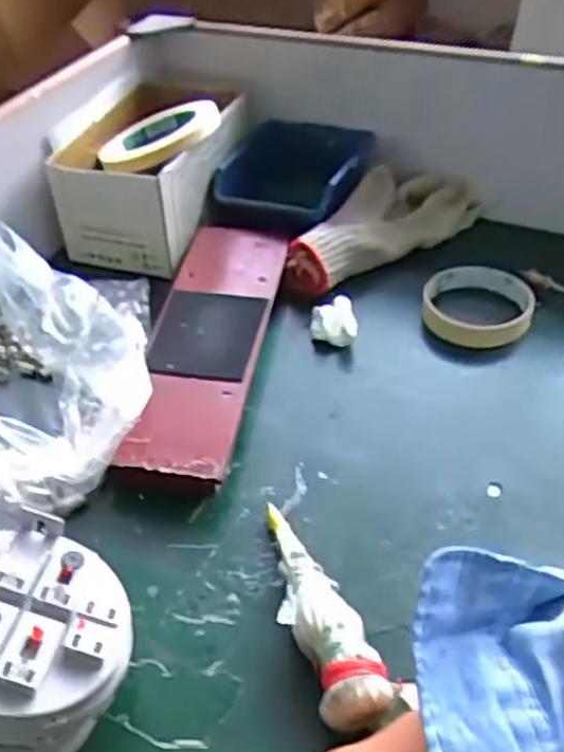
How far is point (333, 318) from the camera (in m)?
0.583
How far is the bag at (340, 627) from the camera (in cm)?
42.0
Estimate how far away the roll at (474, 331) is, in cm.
60.3
